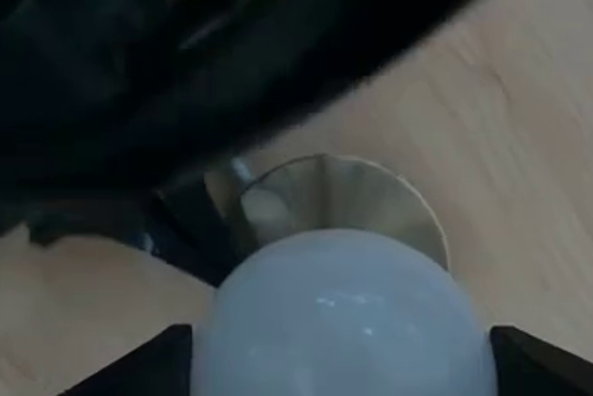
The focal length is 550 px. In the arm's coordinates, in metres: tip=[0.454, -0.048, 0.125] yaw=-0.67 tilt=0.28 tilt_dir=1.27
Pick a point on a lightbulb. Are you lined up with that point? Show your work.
Lightbulb: pixel (344, 371)
Going straight down, the gripper lands at: (341, 340)
Offset right in the picture ~ 0.000 m
Offset up in the picture ~ -0.002 m
Picture right, in the arm's axes = (cos(yaw), sin(yaw)) = (cos(-0.67), sin(-0.67)) = (0.784, -0.621)
Picture up, in the arm's axes = (-sin(yaw), cos(yaw)) = (0.621, 0.784)
Move = offset right * picture right + offset up * picture up = 0.000 * (0.784, -0.621) + (-0.002) * (0.621, 0.784) = (-0.001, -0.002) m
Goal = tip + move = (0.454, -0.048) + (-0.001, -0.002) = (0.453, -0.050) m
Length of the move = sqrt((-0.001)**2 + (-0.002)**2) = 0.002 m
Lined up (within 0.02 m)? 0.002 < 0.02, so yes
